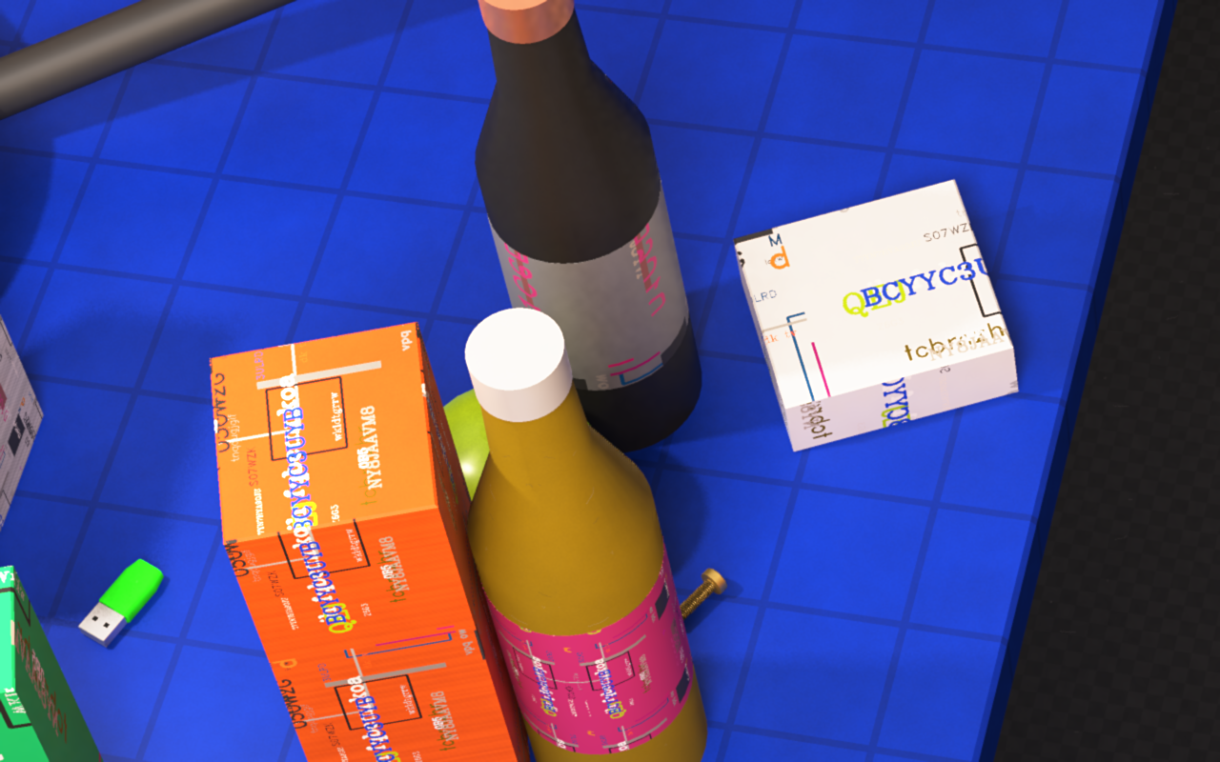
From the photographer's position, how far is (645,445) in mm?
1613

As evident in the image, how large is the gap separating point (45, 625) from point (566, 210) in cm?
25.8

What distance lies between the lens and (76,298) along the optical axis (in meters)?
1.688

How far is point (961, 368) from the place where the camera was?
158.5 centimetres

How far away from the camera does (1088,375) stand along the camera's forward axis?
2727 millimetres

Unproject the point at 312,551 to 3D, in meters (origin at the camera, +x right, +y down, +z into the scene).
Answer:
(-0.091, 0.052, 1.379)

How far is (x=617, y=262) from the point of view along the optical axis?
5.008 feet

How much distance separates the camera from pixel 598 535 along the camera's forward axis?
1409 mm

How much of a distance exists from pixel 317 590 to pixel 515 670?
103mm

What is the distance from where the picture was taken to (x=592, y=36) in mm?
1726

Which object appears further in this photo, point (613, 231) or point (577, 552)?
point (613, 231)

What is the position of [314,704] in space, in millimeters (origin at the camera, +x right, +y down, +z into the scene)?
(-95, 103, 1450)

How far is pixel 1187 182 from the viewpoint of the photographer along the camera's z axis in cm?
279.9

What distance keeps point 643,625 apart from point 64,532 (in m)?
0.275

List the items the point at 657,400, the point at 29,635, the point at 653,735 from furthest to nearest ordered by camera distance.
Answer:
1. the point at 657,400
2. the point at 653,735
3. the point at 29,635

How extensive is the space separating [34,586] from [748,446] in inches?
10.21

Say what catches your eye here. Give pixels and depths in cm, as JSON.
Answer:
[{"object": "USB stick", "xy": [121, 602], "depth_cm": 159.9}, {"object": "box", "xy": [876, 315], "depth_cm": 159.7}]
